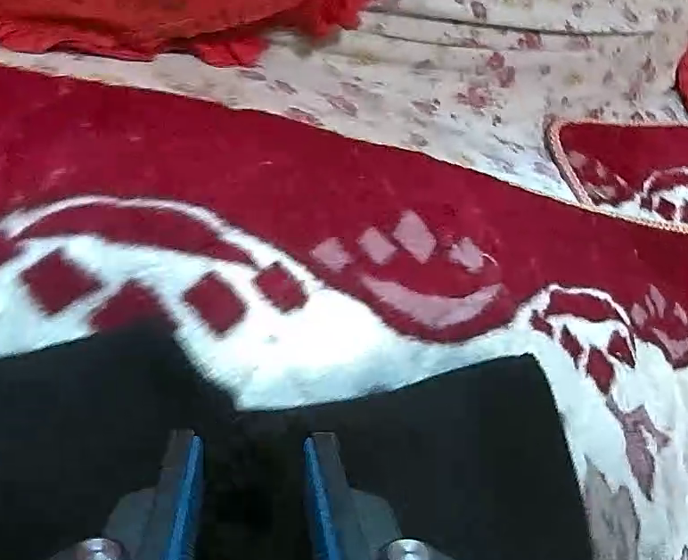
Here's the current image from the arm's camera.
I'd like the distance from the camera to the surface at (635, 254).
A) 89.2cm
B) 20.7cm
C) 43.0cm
C
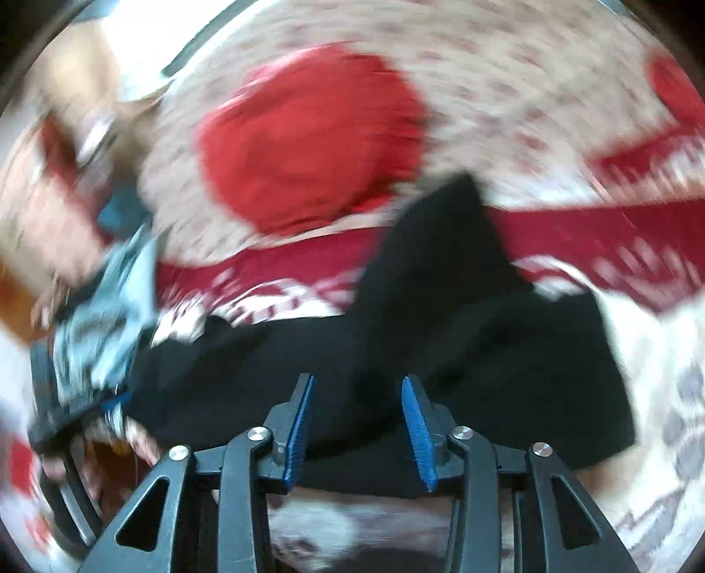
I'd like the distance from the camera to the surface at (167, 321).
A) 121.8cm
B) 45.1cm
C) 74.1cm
B
